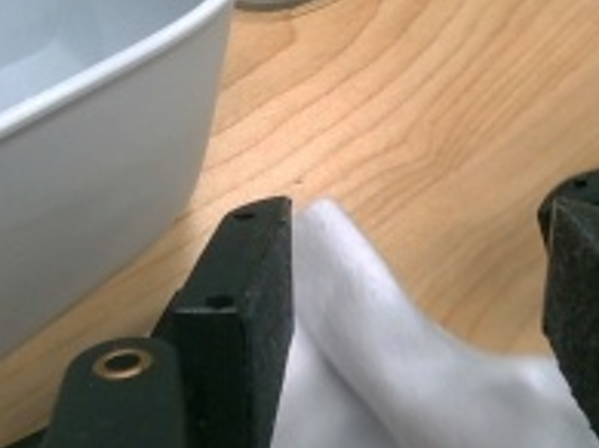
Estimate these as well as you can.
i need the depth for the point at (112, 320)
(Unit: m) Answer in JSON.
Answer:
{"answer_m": 0.235}
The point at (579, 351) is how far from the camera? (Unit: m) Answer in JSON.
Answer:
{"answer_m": 0.092}
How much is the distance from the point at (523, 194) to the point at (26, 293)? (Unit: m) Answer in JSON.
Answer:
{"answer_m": 0.215}
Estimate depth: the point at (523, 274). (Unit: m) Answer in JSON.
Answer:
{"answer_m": 0.283}
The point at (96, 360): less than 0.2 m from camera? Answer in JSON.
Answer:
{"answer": true}
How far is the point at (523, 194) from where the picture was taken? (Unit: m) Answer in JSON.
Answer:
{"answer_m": 0.307}
